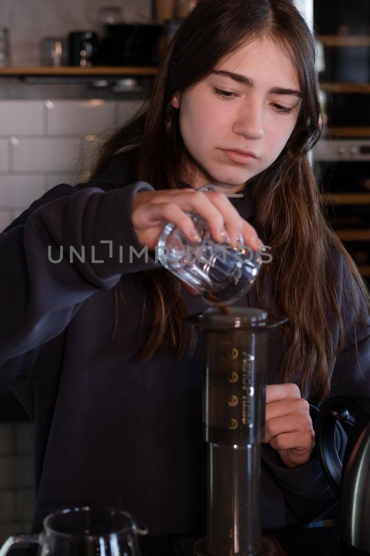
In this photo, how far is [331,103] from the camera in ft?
8.32

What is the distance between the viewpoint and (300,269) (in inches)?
51.3

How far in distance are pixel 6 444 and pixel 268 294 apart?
119 cm

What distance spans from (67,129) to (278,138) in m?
1.64

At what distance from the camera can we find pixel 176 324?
121cm

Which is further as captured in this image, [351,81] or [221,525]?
[351,81]

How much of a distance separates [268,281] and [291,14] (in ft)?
1.29

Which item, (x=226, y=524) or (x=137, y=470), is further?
(x=137, y=470)

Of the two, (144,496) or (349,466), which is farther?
(144,496)

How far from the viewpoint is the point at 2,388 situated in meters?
1.19

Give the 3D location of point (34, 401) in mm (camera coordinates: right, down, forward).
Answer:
(-226, 186, 1294)

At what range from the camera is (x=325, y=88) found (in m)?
2.52

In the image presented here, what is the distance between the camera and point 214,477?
0.88 m

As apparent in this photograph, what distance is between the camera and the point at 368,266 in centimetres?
265

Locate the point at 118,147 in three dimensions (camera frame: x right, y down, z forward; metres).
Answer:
(-0.11, -0.21, 1.36)

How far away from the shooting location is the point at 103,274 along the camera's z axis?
0.86m

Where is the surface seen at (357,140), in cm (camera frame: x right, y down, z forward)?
(51, -41, 257)

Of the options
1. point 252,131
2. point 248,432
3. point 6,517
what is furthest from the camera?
point 6,517

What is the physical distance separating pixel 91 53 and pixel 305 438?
1798mm

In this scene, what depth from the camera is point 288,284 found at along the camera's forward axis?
1289 mm

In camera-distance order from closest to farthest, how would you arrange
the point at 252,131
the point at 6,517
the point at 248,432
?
1. the point at 248,432
2. the point at 252,131
3. the point at 6,517

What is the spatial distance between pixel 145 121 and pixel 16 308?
1.73 ft

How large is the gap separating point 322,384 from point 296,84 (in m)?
0.44
